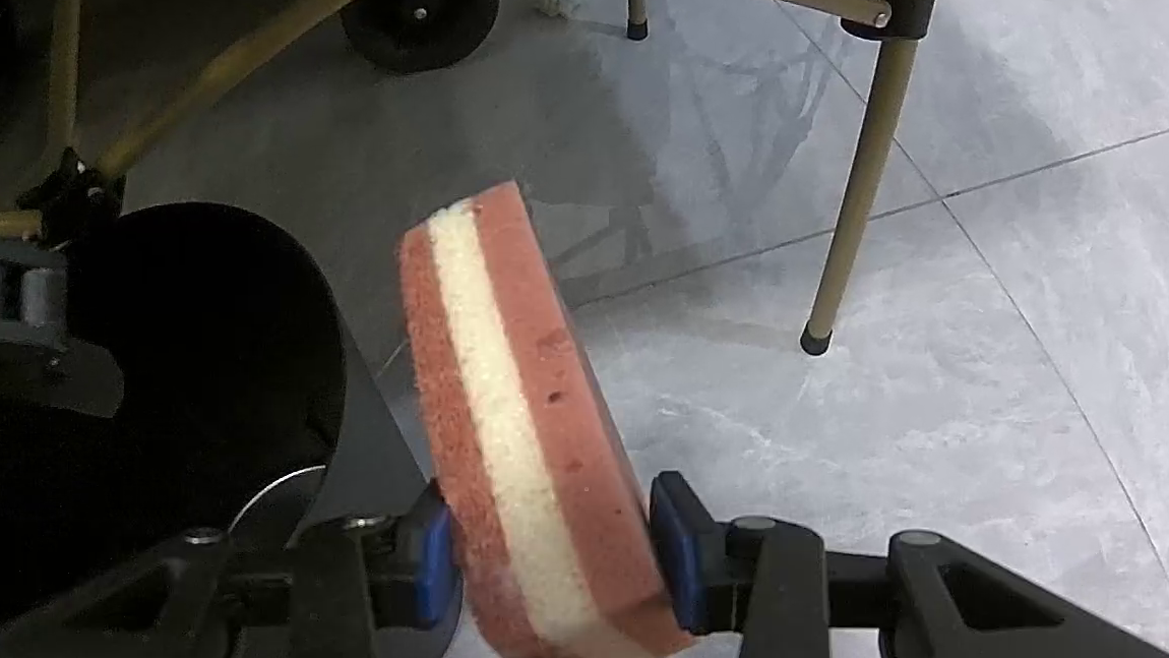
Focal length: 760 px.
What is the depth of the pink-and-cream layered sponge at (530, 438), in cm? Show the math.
Physical span ≈ 3.1 cm
Opposite edges: (434, 470), (608, 413)
Apparent span = sqrt((608 - 434)^2 + (470 - 413)^2) = 183 px
Depth = focal length * physical span / apparent span = 760 * 3.1 / 183 = 12.9 cm
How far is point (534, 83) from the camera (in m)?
0.769
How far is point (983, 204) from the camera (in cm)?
64.2
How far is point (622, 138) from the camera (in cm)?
71.2
